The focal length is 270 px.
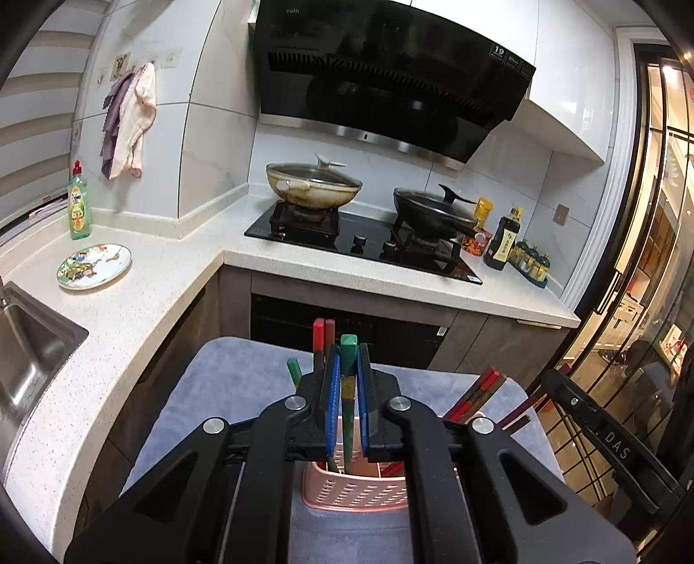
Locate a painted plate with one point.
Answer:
(94, 266)

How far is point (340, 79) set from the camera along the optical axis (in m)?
0.749

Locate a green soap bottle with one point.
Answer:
[79, 204]

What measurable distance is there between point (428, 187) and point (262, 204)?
0.725m

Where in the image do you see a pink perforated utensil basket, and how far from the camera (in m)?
(356,488), 0.191 m

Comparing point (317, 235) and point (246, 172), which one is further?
point (246, 172)

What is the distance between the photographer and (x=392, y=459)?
0.068 m

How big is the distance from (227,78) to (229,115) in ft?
0.452

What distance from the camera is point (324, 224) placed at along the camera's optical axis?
0.877 meters

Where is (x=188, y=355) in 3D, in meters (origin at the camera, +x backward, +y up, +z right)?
(-0.494, -0.161, -0.350)

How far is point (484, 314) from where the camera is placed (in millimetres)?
751

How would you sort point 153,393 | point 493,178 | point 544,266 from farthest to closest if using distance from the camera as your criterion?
point 493,178, point 544,266, point 153,393

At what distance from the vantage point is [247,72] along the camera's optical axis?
65.7cm

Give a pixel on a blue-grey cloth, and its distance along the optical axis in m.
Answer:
[226, 391], 0.362 m

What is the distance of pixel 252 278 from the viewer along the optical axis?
668 mm

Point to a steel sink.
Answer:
(26, 360)

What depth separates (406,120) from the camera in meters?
0.871

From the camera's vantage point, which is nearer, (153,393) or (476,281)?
(153,393)

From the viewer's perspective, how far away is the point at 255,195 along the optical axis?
1.104 meters

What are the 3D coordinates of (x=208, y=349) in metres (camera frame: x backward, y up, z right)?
(-0.428, -0.124, -0.253)

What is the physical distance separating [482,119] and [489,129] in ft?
0.170

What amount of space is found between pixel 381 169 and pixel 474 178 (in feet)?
1.483

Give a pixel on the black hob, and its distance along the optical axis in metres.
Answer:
(365, 247), 0.815 metres
